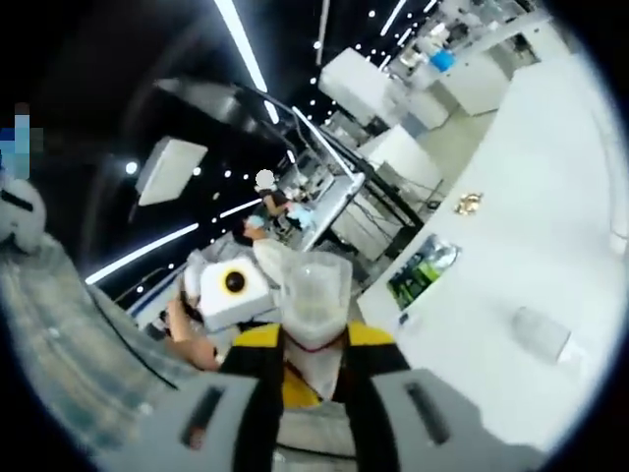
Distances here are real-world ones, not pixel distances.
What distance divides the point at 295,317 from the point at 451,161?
2.40 m

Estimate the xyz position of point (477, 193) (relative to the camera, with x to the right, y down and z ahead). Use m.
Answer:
(0.353, -0.088, 0.336)

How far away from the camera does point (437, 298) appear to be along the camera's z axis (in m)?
0.28

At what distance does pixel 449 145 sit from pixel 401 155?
1053mm

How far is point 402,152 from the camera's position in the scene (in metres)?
1.66

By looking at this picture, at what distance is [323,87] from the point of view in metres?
4.00

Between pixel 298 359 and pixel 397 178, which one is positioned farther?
pixel 397 178

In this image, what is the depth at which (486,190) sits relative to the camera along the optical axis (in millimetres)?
311

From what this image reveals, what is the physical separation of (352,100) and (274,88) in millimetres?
1703

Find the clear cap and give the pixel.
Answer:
[314, 290]

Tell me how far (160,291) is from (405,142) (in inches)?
220.09

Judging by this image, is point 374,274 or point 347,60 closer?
point 374,274

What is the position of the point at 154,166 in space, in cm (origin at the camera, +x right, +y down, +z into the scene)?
(-177.5, -75.1, 169.8)

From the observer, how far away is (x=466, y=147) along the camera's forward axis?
5.397ft

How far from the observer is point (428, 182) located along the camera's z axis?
1739mm

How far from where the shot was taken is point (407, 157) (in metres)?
1.67

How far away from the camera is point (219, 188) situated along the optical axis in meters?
4.26

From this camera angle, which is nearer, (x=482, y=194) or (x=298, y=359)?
(x=298, y=359)
